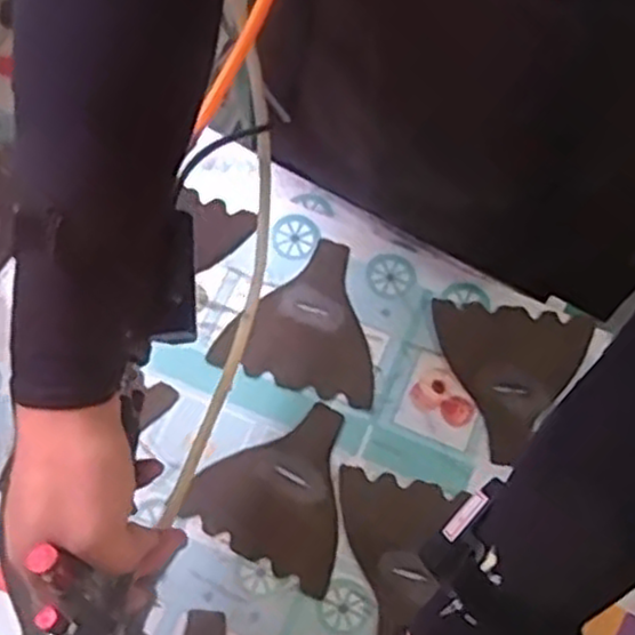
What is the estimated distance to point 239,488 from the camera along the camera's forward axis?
57.9 cm

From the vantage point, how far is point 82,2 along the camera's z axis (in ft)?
1.22

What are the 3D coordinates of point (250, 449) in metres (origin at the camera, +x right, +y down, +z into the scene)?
(-0.050, 0.099, 0.591)

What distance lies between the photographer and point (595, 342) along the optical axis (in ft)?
2.14

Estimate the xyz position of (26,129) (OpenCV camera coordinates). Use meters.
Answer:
(-0.129, -0.081, 0.370)

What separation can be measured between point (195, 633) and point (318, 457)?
0.15 metres

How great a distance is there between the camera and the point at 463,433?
0.61 metres

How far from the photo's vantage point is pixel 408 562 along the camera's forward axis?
1.845ft

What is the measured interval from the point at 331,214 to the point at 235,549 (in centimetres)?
27.9

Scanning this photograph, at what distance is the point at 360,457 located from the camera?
1.947 ft

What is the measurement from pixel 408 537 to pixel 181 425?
186 millimetres

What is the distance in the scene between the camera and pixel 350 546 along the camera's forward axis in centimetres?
56.5

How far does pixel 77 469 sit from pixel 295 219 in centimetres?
35.2

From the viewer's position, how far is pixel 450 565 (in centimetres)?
42.3

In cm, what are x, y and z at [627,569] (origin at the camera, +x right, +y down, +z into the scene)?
(15.2, 12.4, 38.8)

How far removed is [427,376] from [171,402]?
0.20 m

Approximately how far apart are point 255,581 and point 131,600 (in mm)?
138

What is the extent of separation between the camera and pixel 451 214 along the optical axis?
0.58 metres
